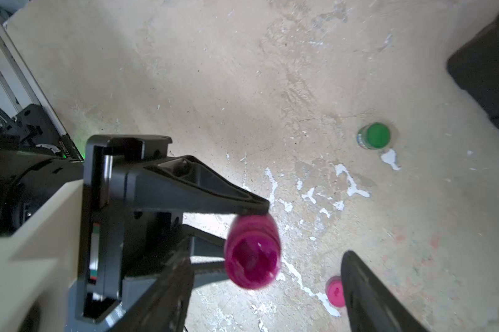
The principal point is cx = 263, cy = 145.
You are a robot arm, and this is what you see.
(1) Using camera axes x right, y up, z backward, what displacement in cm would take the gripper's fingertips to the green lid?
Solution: [14.4, 6.1, -18.0]
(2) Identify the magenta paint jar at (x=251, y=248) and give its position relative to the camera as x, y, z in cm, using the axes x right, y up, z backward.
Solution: [-0.8, -5.1, -11.1]
